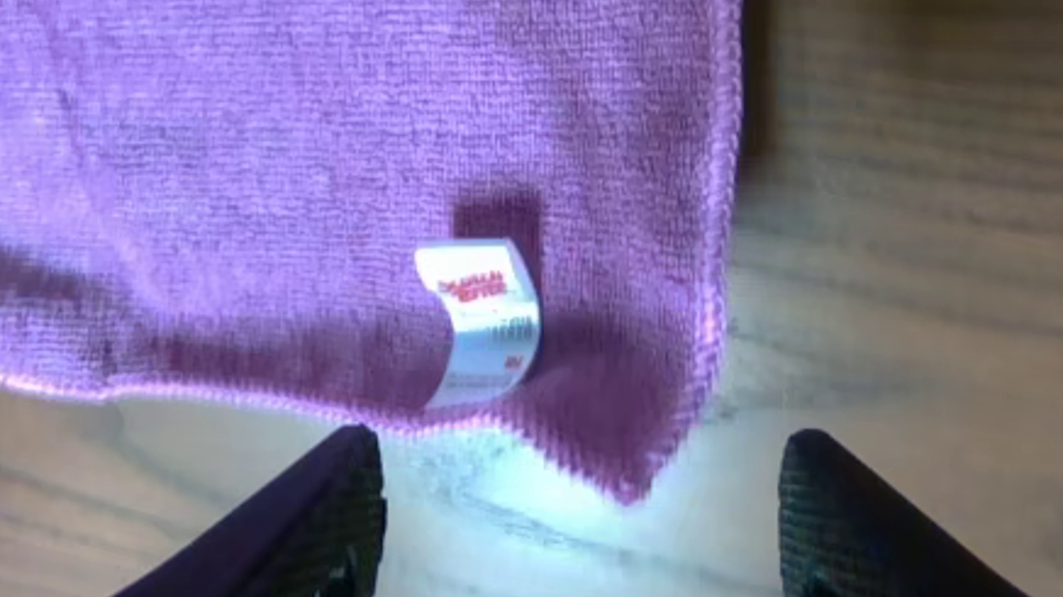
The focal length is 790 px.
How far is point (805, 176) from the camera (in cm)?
14.4
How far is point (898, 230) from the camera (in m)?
0.144
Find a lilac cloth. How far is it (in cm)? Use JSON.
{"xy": [259, 23], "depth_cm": 15.0}
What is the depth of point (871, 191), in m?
0.143
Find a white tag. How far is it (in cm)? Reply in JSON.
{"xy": [471, 269], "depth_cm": 15.4}
